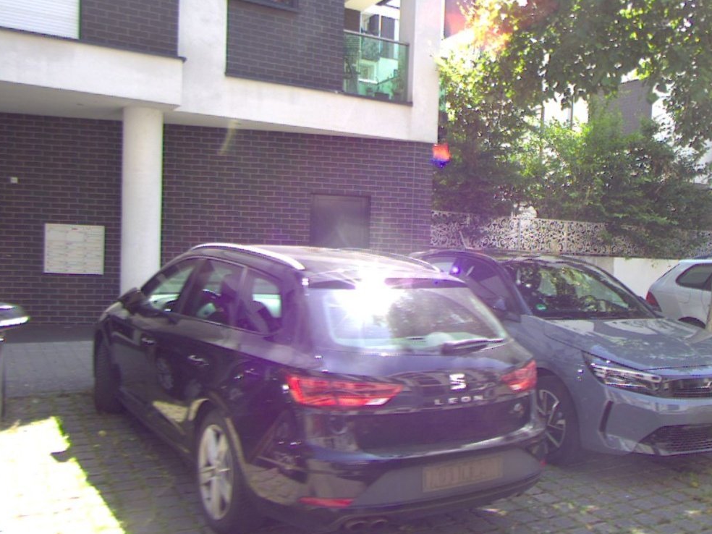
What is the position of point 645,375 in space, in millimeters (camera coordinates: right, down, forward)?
(1939, 696, 4645)

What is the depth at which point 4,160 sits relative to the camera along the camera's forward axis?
425 inches

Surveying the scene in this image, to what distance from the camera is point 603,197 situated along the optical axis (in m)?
13.8

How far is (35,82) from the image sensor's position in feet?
28.4

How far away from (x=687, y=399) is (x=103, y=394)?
432 centimetres

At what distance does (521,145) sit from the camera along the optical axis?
54.1 feet

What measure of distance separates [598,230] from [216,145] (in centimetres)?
741

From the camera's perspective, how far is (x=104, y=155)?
1098 centimetres

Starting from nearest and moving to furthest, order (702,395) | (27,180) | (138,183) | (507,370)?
(507,370) → (702,395) → (138,183) → (27,180)

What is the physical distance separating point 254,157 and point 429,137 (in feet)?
9.39

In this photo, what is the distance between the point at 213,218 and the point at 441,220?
403 cm

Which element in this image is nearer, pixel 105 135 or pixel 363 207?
pixel 105 135

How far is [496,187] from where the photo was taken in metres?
14.9

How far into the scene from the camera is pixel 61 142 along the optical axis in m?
10.9

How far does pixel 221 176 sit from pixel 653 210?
9.02m

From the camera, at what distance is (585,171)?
14067mm

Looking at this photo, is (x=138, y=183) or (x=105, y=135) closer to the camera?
(x=138, y=183)

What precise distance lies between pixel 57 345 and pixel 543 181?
10.3 m

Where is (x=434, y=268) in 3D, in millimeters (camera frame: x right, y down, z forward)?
(463, 10, 4156)

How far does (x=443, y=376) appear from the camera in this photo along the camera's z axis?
11.2 ft

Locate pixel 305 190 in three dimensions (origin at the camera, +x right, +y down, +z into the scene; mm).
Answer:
(-795, -1173, 11511)

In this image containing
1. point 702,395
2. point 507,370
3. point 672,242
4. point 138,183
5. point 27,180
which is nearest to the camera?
point 507,370
